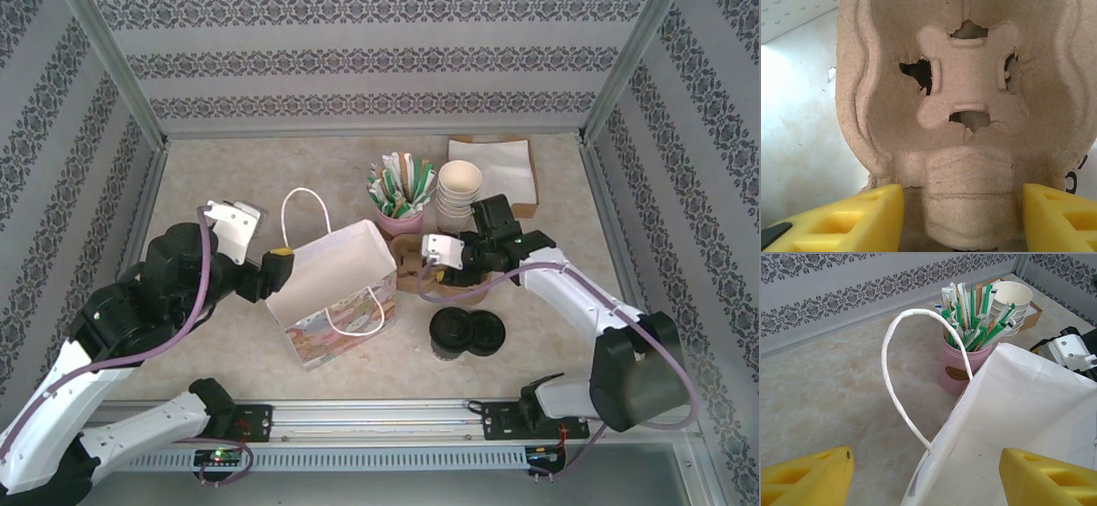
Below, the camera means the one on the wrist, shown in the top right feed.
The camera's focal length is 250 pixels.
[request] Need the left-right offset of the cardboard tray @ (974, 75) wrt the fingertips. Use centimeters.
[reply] right: 0.6 centimetres
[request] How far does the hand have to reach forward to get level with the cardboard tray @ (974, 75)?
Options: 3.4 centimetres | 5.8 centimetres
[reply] 5.8 centimetres
